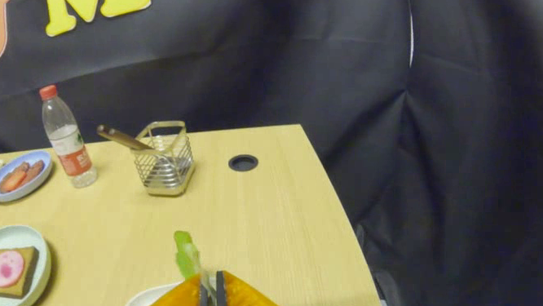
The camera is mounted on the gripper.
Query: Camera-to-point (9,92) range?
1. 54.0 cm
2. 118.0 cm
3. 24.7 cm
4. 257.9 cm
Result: 1.
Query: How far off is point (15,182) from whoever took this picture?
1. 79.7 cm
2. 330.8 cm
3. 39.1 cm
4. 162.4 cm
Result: 3.
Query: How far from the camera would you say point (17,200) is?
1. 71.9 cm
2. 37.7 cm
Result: 2.
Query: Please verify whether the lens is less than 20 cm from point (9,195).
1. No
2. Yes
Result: 1.
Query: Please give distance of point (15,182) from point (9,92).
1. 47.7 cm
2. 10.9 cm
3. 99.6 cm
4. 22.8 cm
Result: 1.
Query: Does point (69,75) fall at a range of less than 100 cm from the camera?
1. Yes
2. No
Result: 1.
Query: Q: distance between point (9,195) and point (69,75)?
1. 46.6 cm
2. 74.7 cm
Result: 1.
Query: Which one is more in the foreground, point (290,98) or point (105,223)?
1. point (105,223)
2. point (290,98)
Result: 1.
